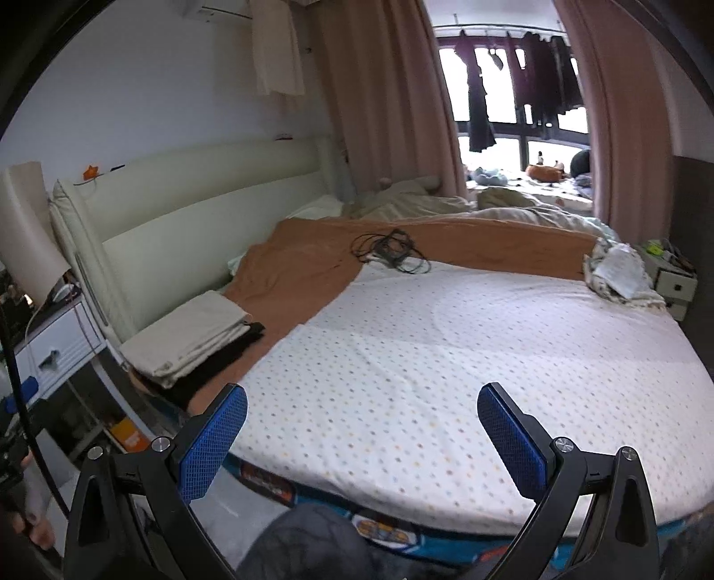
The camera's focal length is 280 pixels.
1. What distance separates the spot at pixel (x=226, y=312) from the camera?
608 mm
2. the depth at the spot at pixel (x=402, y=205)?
1251 mm
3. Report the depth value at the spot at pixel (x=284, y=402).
454 mm
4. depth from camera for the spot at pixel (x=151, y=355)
452 mm
